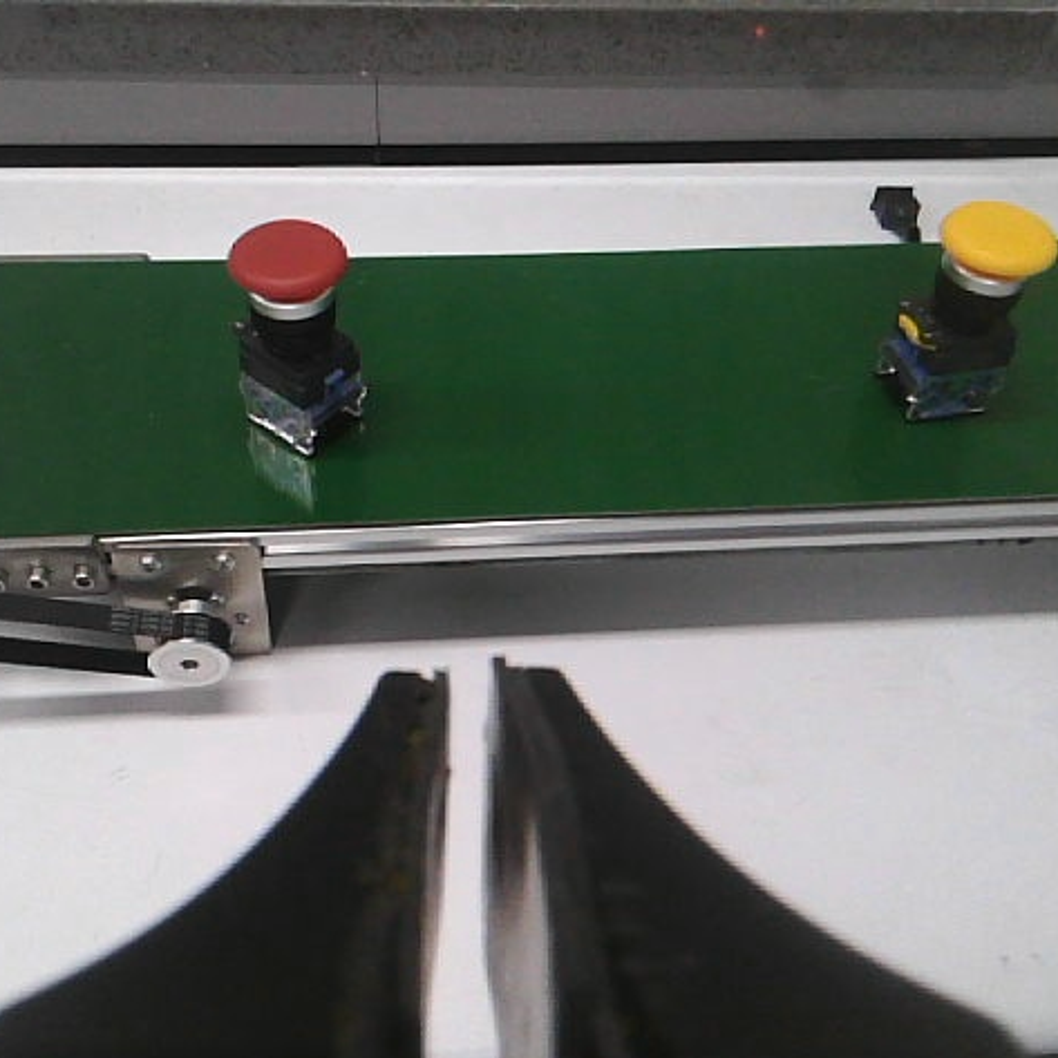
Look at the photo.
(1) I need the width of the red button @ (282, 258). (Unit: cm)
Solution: 3.7 cm
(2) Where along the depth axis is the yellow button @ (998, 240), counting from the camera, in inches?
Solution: 14.5 in
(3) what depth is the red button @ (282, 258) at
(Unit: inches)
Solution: 13.7 in
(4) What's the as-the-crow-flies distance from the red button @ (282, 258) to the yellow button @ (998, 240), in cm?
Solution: 23.7 cm
